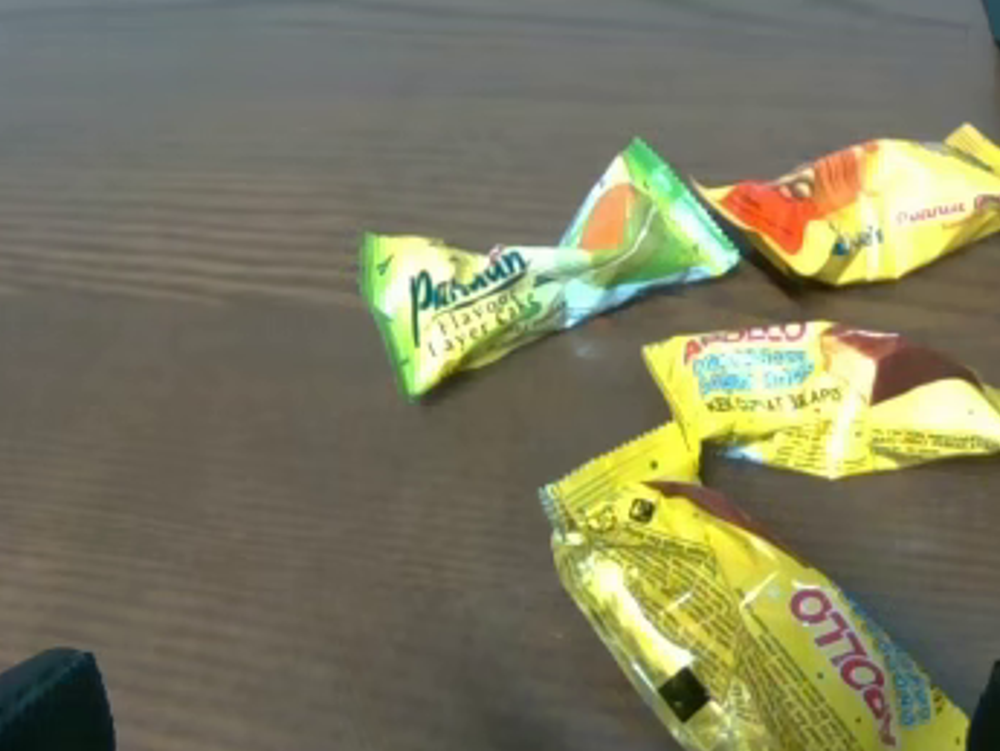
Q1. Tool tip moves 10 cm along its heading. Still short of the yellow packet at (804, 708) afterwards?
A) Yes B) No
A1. B

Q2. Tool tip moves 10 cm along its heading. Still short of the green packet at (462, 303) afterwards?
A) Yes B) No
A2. A

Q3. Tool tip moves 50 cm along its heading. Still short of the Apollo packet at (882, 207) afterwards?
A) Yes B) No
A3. B

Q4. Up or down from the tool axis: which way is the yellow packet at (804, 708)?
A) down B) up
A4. A

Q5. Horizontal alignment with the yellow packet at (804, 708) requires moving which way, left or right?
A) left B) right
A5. B

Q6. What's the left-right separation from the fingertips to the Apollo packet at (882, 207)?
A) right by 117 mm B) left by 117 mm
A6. A

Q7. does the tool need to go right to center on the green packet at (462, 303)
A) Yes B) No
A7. B

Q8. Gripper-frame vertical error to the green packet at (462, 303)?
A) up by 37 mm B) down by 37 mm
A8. B

